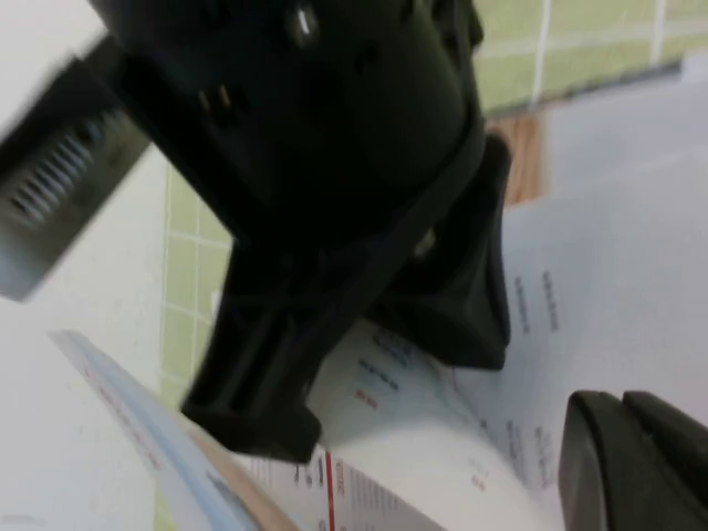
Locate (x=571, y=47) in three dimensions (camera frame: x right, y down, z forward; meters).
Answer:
(0.071, -0.073, 0.216)

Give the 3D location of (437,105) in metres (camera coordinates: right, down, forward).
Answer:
(0.017, -0.033, 0.131)

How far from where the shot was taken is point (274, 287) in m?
0.141

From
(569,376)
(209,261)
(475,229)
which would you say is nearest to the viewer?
(475,229)

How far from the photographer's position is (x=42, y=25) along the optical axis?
403mm

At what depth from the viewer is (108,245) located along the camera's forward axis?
0.445 meters

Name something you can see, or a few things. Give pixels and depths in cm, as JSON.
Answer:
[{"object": "white sheet", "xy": [596, 277], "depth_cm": 20.1}]

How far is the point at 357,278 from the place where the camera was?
0.133 metres

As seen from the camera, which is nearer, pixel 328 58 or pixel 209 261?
pixel 328 58

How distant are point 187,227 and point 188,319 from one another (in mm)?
60

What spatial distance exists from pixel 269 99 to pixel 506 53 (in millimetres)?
139

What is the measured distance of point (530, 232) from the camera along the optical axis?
0.723 feet

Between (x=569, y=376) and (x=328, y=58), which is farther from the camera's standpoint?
(x=569, y=376)

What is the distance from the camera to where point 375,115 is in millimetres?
126

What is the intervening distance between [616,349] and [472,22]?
106 millimetres

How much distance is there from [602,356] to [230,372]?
11.8 cm

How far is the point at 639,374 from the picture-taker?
19.0 cm

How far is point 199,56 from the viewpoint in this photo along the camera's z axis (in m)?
0.120
